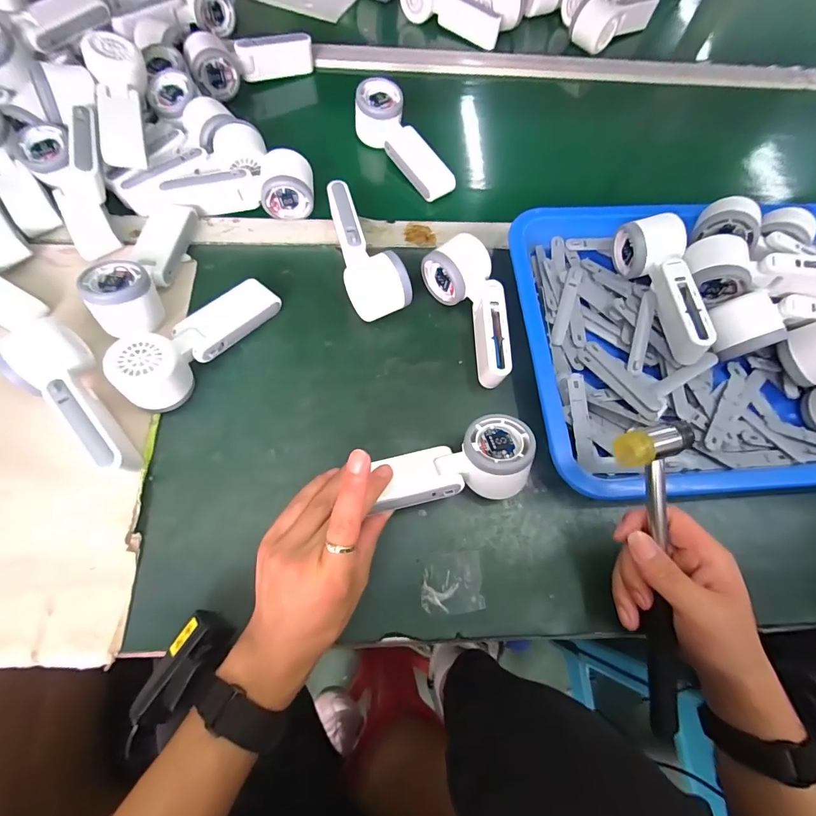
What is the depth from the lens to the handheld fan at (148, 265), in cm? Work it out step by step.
Edge pixels: (88, 309), (198, 215)
True size across the view ≈ 14.6 cm
Size in the image = √((198 − 88)² + (309 − 215)²) = 145 px
Focal length ≈ 400 px
Depth = focal length × true size ÷ size in the image = 400 × 14.6 ÷ 145 = 40.3 cm
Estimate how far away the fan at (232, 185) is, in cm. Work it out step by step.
Edge pixels: (121, 184), (313, 184)
True size across the view ≈ 22.0 cm
Size in the image = 313 − 121 = 192 px
Depth = focal length × true size ÷ size in the image = 400 × 22.0 ÷ 192 = 45.8 cm
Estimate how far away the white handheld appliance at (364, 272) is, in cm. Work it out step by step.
Edge pixels: (332, 180), (390, 314)
True size across the view ≈ 15.6 cm
Size in the image = √((390 − 332)² + (314 − 180)²) = 146 px
Depth = focal length × true size ÷ size in the image = 400 × 15.6 ÷ 146 = 42.7 cm
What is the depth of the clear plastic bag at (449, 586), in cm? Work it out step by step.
Edge pixels: (420, 597), (484, 597)
True size across the view ≈ 5.4 cm
Size in the image = 484 − 420 = 64 px
Depth = focal length × true size ÷ size in the image = 400 × 5.4 ÷ 64 = 33.8 cm
